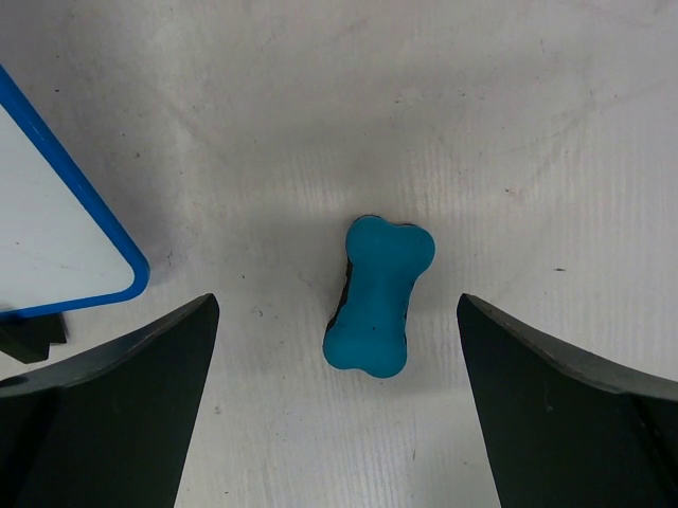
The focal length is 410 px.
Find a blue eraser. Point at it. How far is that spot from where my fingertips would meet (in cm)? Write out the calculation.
Where the fingertips would meet: pixel (336, 308), depth ≈ 14.9 cm
Blue eraser: pixel (389, 254), depth ≈ 18.3 cm
Ahead = object depth − fingertip depth = 18.3 − 14.9 = 3.4 cm
Right of the fingertips ≈ 2.3 cm
Down from the fingertips ≈ -2.0 cm
Distance = √(ahead² + right² + down²) = √(3.4² + 2.3² + (-2.0)²) = 4.6 cm
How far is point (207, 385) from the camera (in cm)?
21.9
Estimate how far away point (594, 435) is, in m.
0.071
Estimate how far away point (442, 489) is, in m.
0.221
